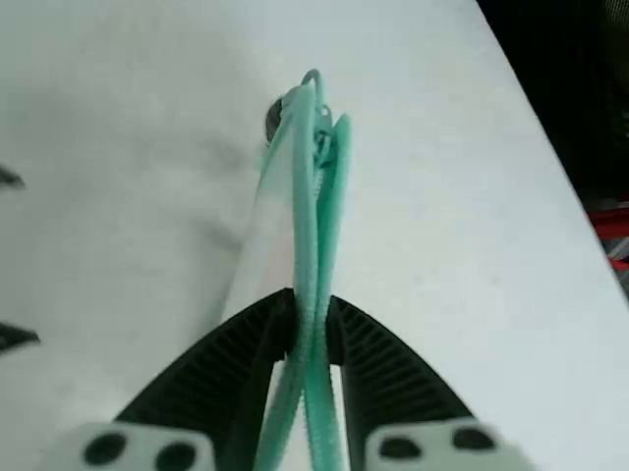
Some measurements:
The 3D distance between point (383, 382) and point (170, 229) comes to 234 millimetres.
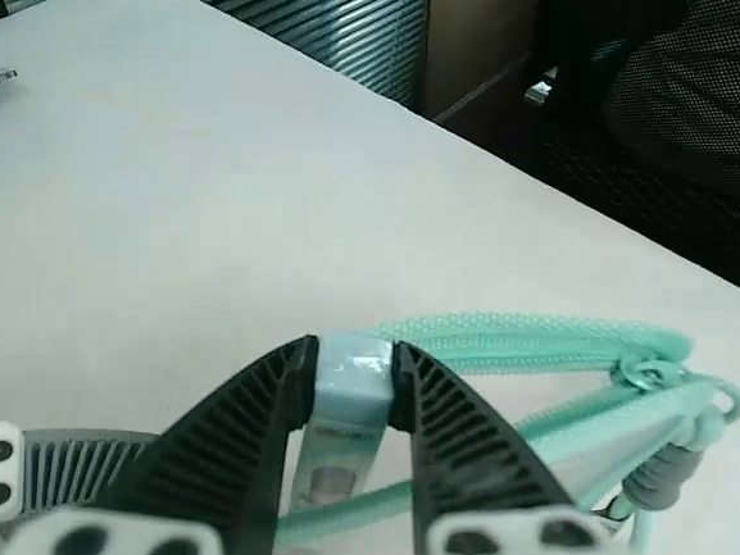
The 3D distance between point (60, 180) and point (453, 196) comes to 280 millimetres.
